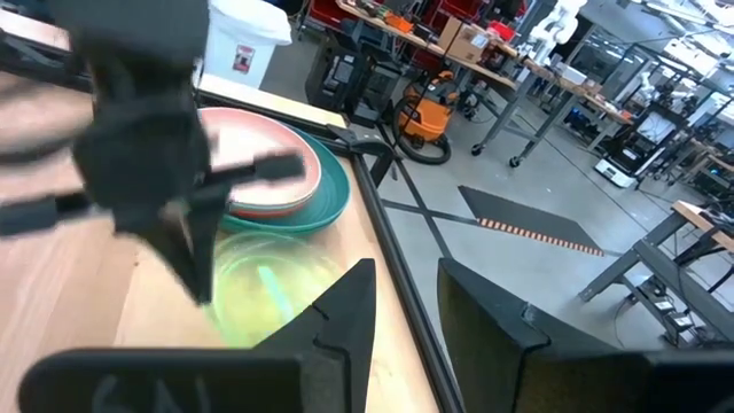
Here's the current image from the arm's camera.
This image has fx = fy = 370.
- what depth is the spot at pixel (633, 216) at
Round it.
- About 15 feet.
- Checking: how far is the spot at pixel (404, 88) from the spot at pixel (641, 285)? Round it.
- About 7 feet.
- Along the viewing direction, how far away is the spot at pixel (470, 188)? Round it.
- About 10 feet.
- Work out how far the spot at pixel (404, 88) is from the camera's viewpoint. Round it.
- About 10 feet.
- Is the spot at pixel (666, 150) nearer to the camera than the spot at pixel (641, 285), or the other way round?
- The spot at pixel (641, 285).
